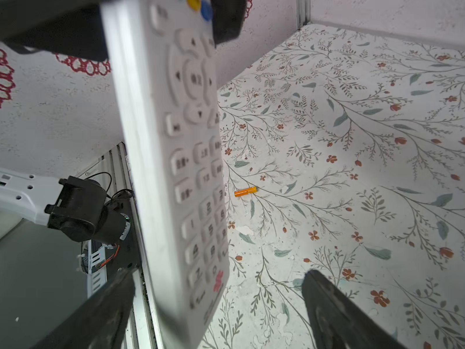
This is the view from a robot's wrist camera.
The left-right offset of the orange battery at (249,190) with respect to the end effector is 6.0 cm to the right.
Relative to the jaws, the side-to-side position of the remote at (158,33) is 1.6 cm to the left.
To bring the jaws onto the remote at (158,33) vertically in the wrist view, the gripper should travel 9.5 cm up.
The remaining forward travel before the fingers are even with the orange battery at (249,190) is 24.7 cm.
